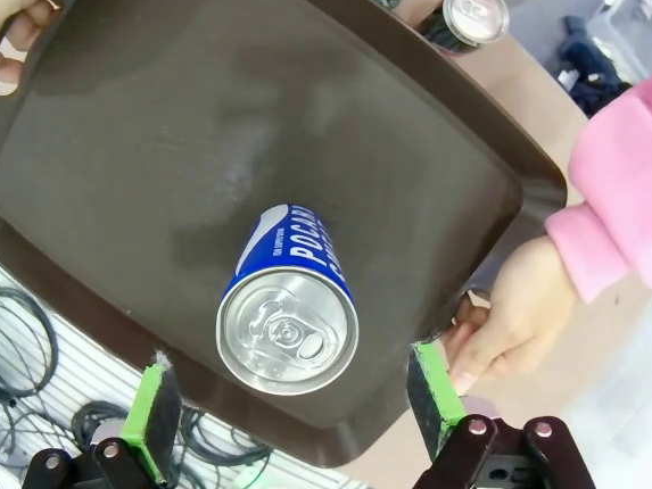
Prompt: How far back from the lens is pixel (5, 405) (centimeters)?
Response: About 63.5 cm

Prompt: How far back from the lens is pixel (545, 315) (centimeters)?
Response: About 25.0 cm

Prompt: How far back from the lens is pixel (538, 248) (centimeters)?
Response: About 25.0 cm

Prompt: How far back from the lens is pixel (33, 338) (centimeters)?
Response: About 61.4 cm

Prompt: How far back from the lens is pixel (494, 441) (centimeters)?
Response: About 9.0 cm

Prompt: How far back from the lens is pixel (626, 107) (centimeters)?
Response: About 20.5 cm

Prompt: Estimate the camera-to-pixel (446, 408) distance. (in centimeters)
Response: About 10.6 cm

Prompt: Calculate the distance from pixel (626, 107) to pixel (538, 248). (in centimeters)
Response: About 11.3 cm

